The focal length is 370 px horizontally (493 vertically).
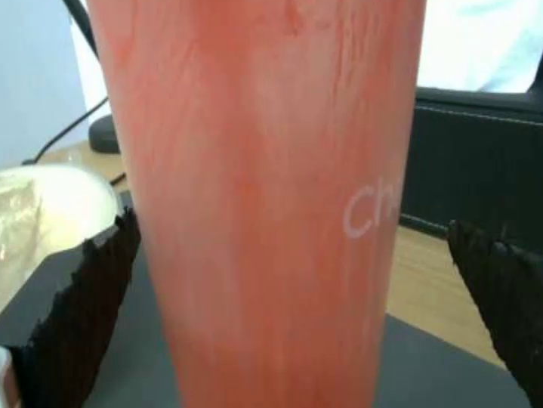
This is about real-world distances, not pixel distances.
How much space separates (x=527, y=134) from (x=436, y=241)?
0.088m

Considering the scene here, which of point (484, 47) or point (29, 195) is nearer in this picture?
point (29, 195)

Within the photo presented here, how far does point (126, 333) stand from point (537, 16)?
377 mm

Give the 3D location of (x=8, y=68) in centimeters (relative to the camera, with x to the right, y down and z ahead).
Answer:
(-65.3, -25.3, 90.9)

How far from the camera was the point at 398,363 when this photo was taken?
0.211 metres

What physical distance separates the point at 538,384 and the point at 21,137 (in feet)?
3.724

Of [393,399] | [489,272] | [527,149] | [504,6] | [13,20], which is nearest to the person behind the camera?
[489,272]

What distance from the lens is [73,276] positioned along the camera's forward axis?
0.277 ft

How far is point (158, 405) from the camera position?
200 millimetres

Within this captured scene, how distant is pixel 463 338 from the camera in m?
0.223

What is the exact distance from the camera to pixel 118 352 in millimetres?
233

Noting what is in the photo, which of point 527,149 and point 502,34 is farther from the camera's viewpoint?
point 502,34

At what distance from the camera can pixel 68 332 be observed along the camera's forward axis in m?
0.080

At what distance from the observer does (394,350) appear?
0.218 metres

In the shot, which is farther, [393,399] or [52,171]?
[52,171]

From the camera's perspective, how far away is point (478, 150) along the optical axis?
298 mm

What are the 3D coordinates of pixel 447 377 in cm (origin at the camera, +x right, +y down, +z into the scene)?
(9.7, 7.2, 20.1)

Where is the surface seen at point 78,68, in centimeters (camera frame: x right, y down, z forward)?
(-54.2, -28.6, 103.7)

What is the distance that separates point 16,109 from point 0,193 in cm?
79.1

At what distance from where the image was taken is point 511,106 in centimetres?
28.0

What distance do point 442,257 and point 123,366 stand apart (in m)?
0.242

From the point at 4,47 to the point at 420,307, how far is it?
1051mm

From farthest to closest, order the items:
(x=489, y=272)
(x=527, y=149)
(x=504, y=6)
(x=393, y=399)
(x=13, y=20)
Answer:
(x=13, y=20)
(x=504, y=6)
(x=527, y=149)
(x=393, y=399)
(x=489, y=272)
